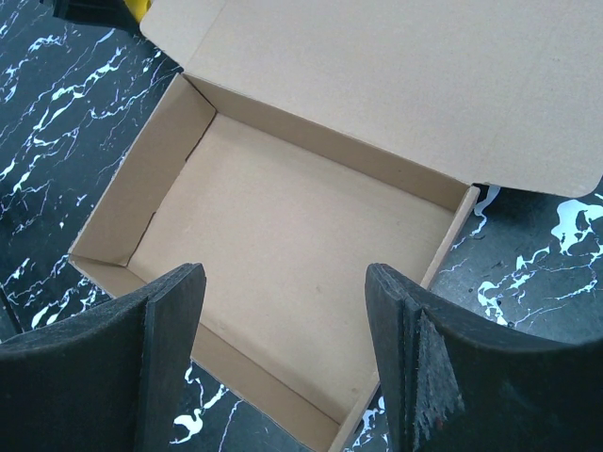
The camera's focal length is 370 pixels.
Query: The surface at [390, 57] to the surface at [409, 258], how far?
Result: 0.146 meters
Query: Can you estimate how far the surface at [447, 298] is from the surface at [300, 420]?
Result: 0.132 meters
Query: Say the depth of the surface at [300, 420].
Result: 0.241 meters
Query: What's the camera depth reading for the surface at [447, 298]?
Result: 0.266 meters
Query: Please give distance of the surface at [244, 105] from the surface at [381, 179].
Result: 0.130 meters
